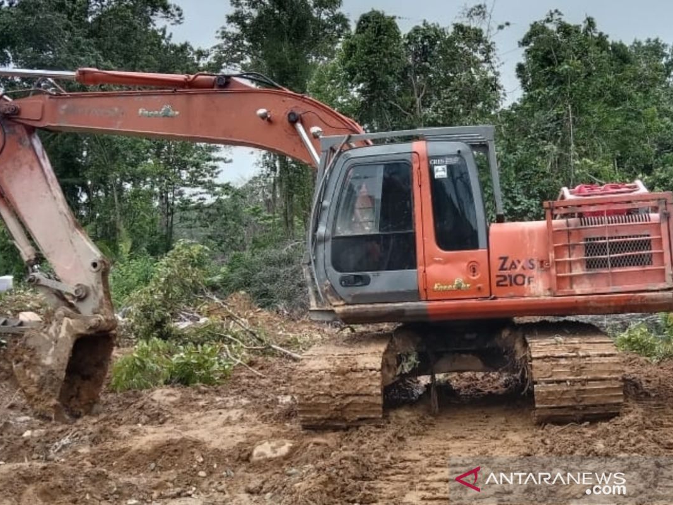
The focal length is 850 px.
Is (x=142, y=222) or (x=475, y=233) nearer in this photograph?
(x=475, y=233)

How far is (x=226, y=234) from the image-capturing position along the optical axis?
89.8 ft

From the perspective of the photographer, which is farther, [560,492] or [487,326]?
[487,326]

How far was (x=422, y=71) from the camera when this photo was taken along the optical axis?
21095 mm

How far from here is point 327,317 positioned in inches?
280

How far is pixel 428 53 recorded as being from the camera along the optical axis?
68.9 ft

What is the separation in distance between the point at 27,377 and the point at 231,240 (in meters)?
20.0

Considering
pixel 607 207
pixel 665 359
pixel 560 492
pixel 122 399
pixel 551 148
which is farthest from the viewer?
pixel 551 148

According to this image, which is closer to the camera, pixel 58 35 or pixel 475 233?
pixel 475 233

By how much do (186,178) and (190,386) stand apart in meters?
19.0

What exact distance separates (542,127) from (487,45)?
2.64 metres

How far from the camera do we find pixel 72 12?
23.9 metres

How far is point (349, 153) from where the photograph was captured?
709cm

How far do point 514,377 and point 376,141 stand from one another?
2.86 m

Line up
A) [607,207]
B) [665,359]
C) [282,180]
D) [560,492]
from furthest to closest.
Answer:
[282,180], [665,359], [607,207], [560,492]

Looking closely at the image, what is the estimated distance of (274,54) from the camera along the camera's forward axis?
77.6 feet

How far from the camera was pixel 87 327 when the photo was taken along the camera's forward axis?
718cm

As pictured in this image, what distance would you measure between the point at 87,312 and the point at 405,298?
278 cm

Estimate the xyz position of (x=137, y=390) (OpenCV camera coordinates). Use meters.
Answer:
(-2.14, 1.48, 9.13)

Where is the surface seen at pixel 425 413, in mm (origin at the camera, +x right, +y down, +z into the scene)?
(775, 1404, 7440)

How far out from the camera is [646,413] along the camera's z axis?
694 cm

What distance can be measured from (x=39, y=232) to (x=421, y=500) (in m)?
4.39

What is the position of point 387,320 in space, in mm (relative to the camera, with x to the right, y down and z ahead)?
(419, 556, 6996)
